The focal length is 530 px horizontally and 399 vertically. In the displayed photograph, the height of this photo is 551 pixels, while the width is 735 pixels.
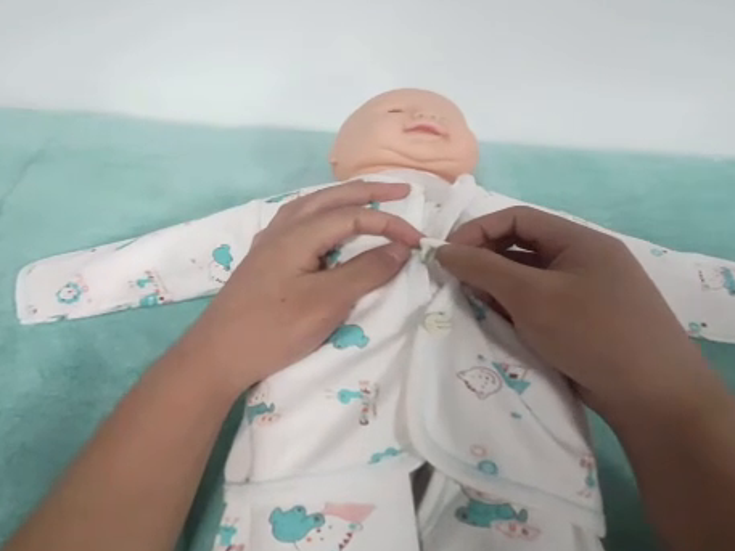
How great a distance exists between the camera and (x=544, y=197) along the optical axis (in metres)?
0.450

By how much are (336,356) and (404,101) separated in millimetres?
234

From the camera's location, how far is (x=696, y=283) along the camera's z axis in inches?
13.74

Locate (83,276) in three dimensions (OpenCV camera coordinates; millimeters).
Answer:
(-179, 2, 318)

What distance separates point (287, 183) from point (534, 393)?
295 millimetres

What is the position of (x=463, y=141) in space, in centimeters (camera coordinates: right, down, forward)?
(6.2, -11.6, 34.0)

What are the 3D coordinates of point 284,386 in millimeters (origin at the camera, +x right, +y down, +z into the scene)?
(-38, 67, 249)

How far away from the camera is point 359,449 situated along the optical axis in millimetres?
225

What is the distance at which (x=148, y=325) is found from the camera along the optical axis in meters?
0.341

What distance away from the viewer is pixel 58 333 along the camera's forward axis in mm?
323

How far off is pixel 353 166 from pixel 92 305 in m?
0.209

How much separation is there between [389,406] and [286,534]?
0.073 m

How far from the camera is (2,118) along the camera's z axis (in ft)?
1.551

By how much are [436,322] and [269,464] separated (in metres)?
0.108

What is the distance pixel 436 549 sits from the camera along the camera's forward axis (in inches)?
8.80

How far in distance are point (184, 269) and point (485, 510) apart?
0.751ft

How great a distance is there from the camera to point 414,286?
253 mm

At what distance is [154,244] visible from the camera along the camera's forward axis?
1.079 feet
